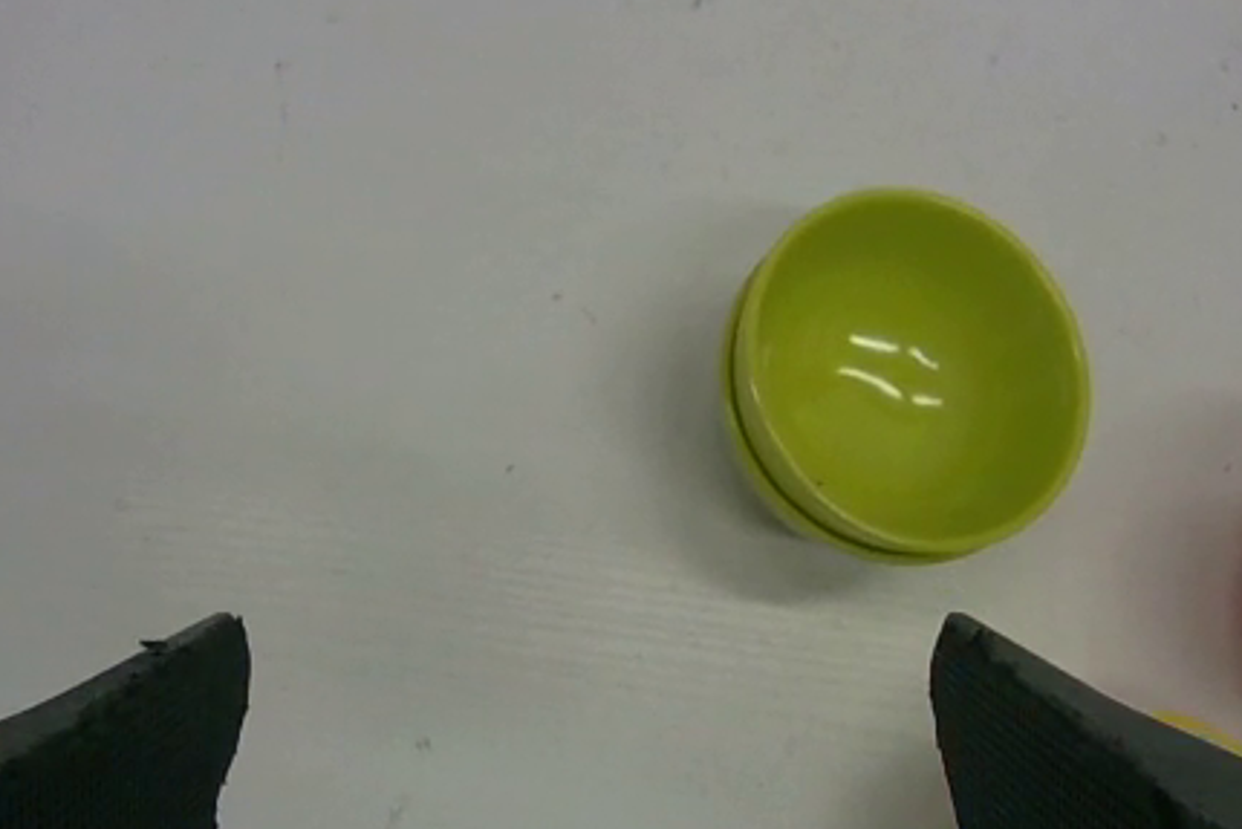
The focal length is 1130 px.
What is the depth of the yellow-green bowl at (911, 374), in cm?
34.3
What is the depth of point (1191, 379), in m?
0.424
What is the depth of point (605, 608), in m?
0.364
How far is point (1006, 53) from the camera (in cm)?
44.0
